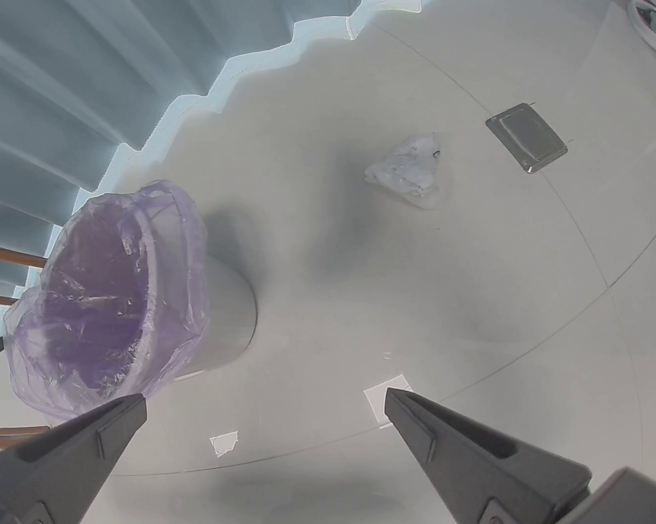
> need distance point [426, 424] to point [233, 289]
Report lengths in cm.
In the real scene, point [426, 424] and point [233, 289] are separated by 31.7 cm, point to point.
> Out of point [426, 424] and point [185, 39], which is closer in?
Comparing point [426, 424] and point [185, 39], the smaller distance from the camera belongs to point [426, 424].
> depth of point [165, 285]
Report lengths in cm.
As far as I can tell, point [165, 285] is 17.4 cm from the camera.
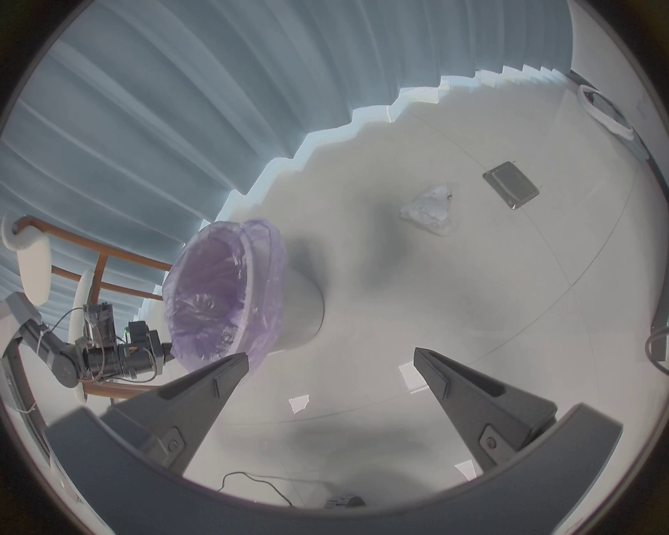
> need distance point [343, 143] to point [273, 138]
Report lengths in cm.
In the real scene, point [343, 143] and point [273, 138] are separated by 23.3 cm, point to point.
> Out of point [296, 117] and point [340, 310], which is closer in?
Comparing point [296, 117] and point [340, 310], the smaller distance from the camera belongs to point [340, 310].
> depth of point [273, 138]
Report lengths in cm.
As far as I can tell, point [273, 138] is 49.0 cm from the camera.
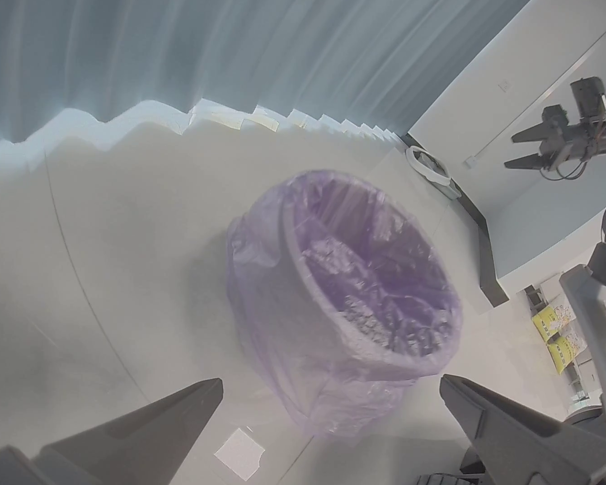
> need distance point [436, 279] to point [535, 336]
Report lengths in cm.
In the real scene, point [436, 279] and point [535, 336] are separated by 165.9 cm, point to point.
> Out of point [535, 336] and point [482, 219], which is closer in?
Comparing point [535, 336] and point [482, 219], the smaller distance from the camera belongs to point [535, 336].
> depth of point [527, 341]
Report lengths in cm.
As far as I can tell, point [527, 341] is 89.9 cm from the camera.
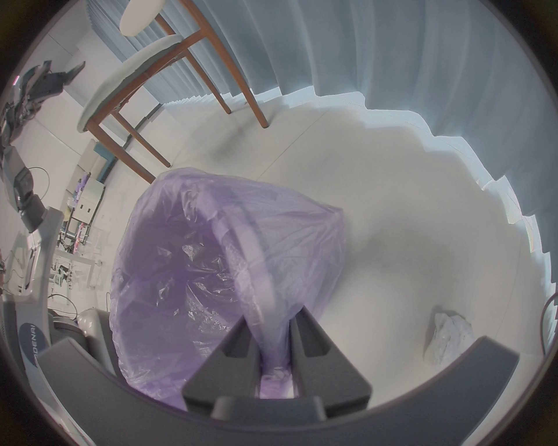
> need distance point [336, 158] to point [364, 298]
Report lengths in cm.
In the real scene, point [336, 158] and point [364, 298] are separated by 33.7 cm, point to point.
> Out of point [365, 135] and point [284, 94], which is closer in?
Comparing point [365, 135] and point [284, 94], the smaller distance from the camera belongs to point [365, 135].
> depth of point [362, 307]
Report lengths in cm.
As far as I can tell, point [362, 307] is 23.8 cm from the camera.
